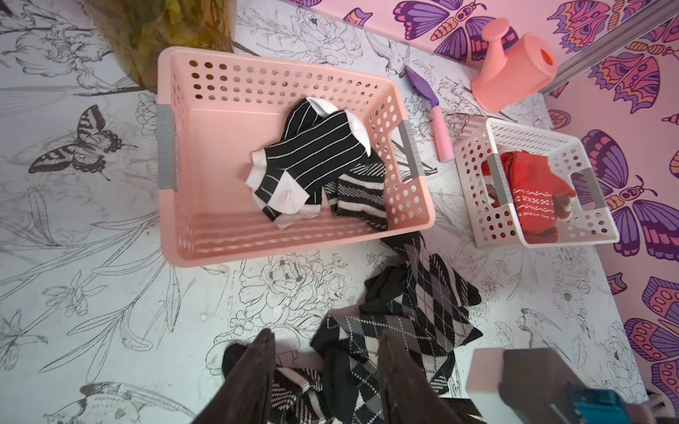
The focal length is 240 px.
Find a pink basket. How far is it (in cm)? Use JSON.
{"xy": [227, 98], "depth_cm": 30.9}
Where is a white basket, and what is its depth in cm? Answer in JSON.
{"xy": [510, 139], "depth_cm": 47.3}
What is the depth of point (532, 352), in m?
0.131
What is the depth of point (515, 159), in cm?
40.1
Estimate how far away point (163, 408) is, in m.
0.226
